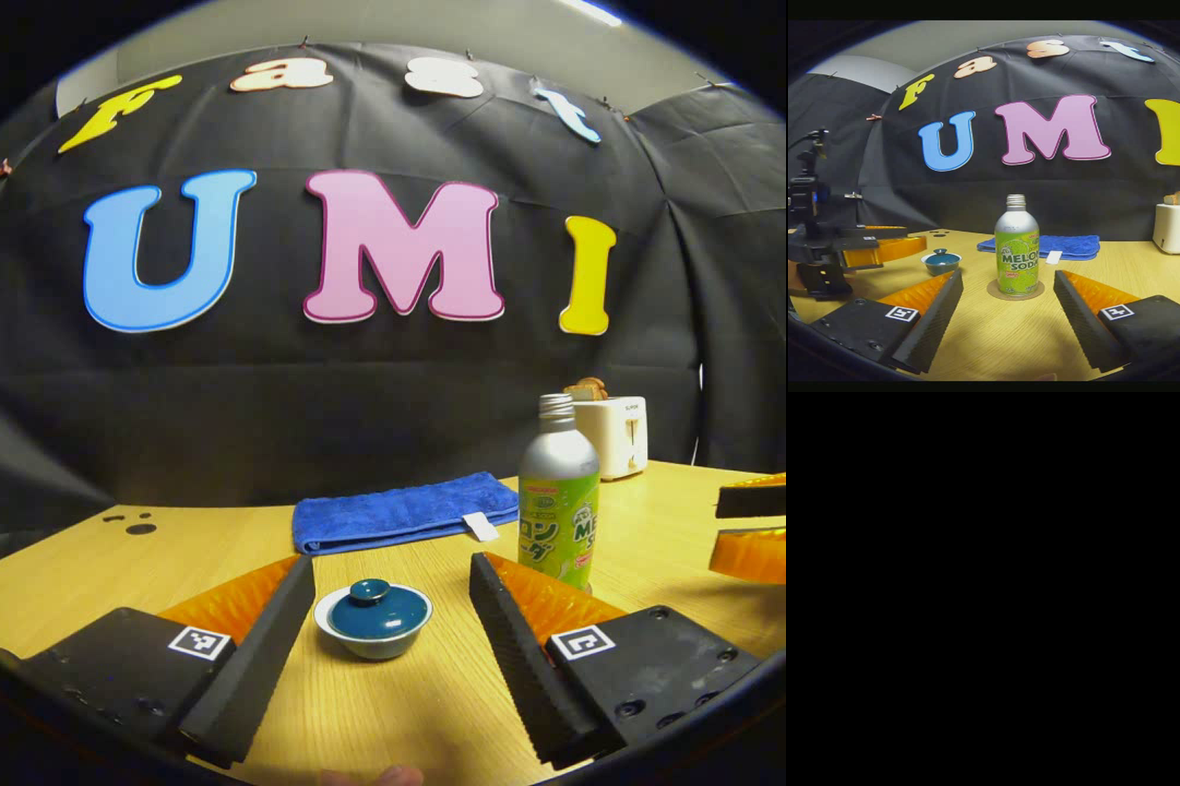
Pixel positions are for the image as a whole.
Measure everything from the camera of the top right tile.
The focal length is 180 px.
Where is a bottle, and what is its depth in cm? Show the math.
Location: (1017, 246)
Endpoints: (995, 245), (1039, 245)
Size in the image = 1039 - 995 = 44 px
Physical size ≈ 6.2 cm
Distance = focal length · physical size / size in the image = 180 · 6.2 / 44 = 25.4 cm
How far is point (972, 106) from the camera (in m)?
0.553
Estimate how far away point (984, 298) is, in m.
0.255
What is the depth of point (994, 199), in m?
0.647
